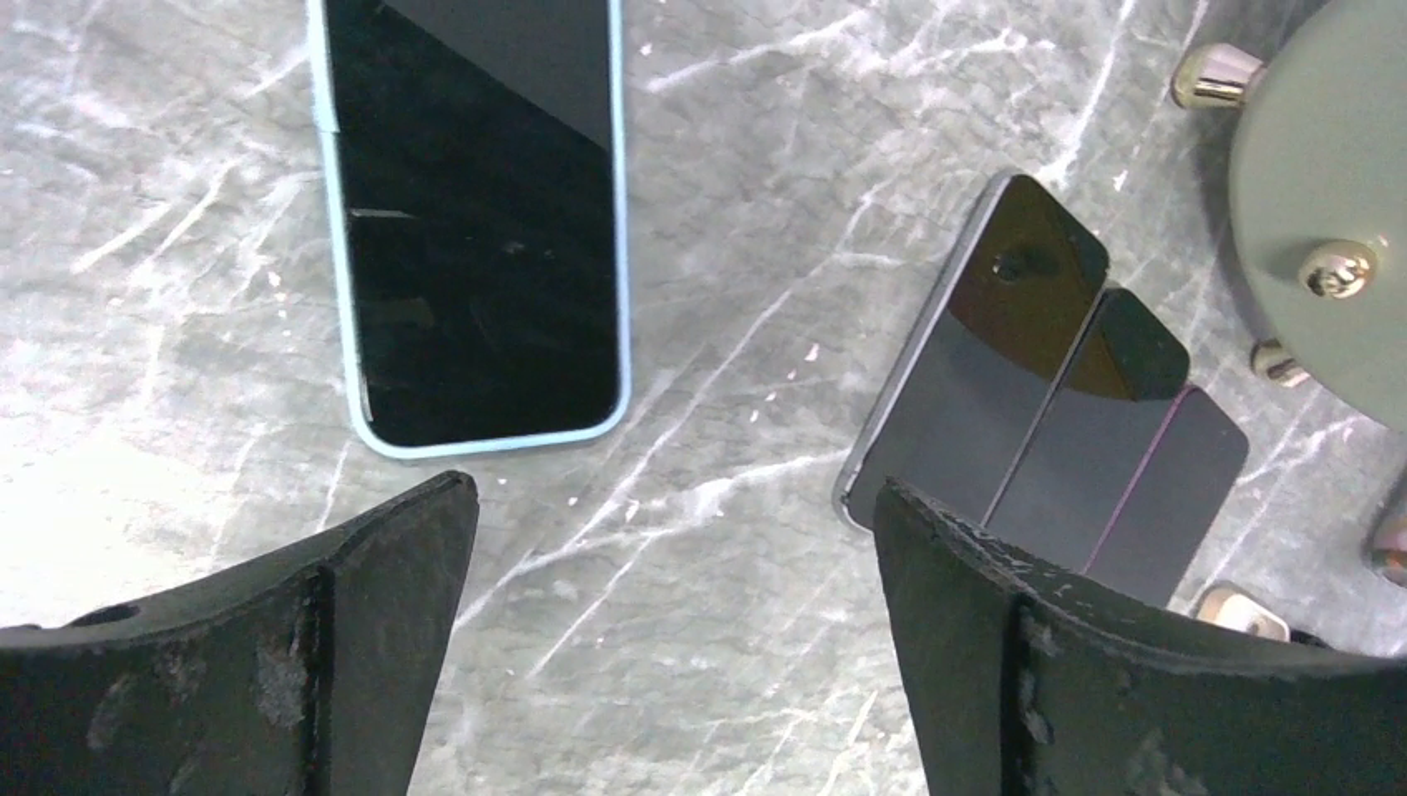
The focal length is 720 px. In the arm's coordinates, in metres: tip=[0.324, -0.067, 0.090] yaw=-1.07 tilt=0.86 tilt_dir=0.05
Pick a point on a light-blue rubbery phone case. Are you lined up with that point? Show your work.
Light-blue rubbery phone case: pixel (324, 115)
Going straight down, the gripper lands at: (579, 433)
Gap right in the picture ≈ -0.061 m
Gap up in the picture ≈ 0.081 m
Picture right, in the arm's axes = (cos(yaw), sin(yaw)) = (cos(-1.07), sin(-1.07)) = (0.480, -0.877)
Picture up, in the arm's axes = (-sin(yaw), cos(yaw)) = (0.877, 0.480)
Move = gap right × picture right + gap up × picture up = -0.061 × (0.480, -0.877) + 0.081 × (0.877, 0.480) = (0.042, 0.092) m
Goal = tip + move = (0.324, -0.067) + (0.042, 0.092) = (0.366, 0.025) m
Distance to move = √(0.042² + 0.092²) = 0.101 m
Lined up (within 0.02 m)? 0.101 ≥ 0.02, so no
